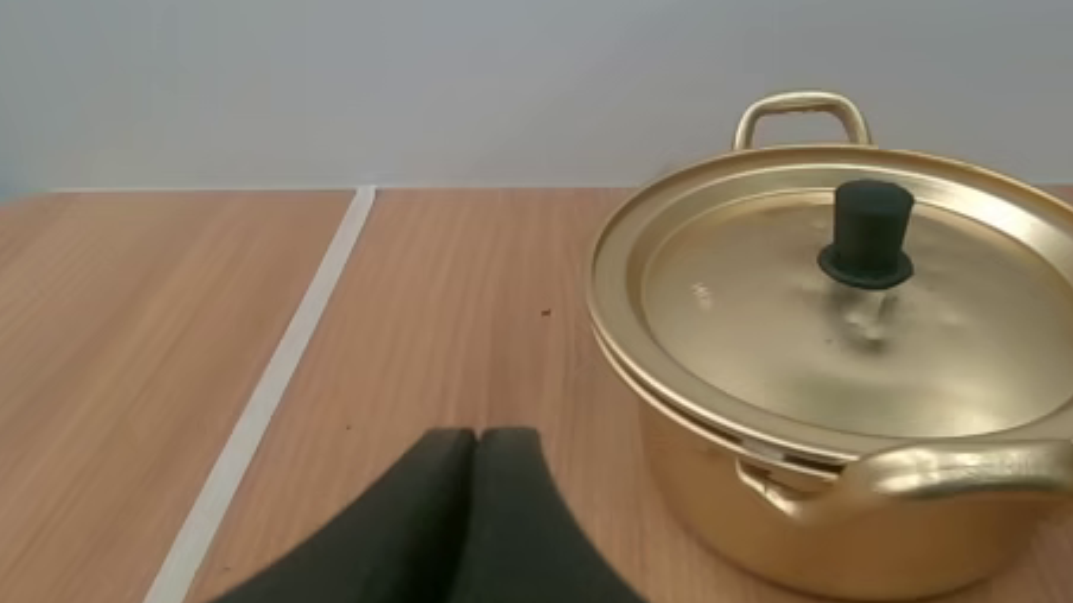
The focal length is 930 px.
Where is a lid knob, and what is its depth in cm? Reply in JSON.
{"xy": [872, 210], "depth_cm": 26.1}
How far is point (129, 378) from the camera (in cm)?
36.9
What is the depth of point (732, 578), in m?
0.278
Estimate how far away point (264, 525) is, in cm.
30.1
